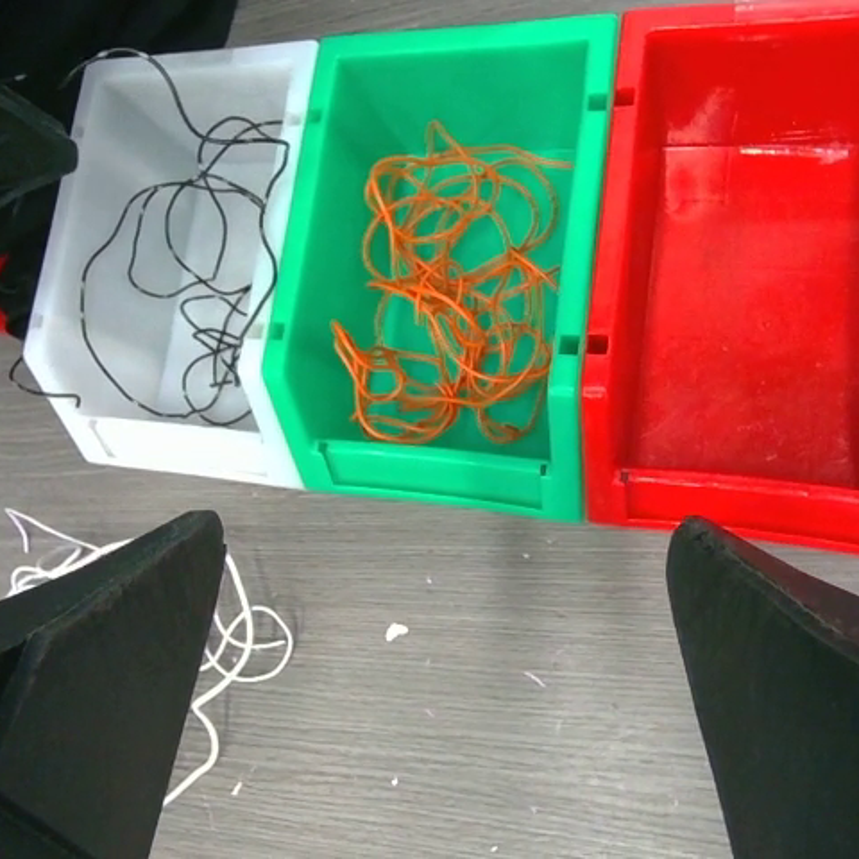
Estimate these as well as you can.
Input: To find the white bin at 244,81 in a copy of this photo rotated 180 degrees, should you look on the right or left?
Output: Right
Input: If the white bin at 244,81 were knocked straight sideways toward the farther of the photo's left and right edges, which edge would it head for, right or left?
Output: Right
Input: Which half of the photo, left or right, would you crop off to get rid of the red bin at 793,394?
Output: Right
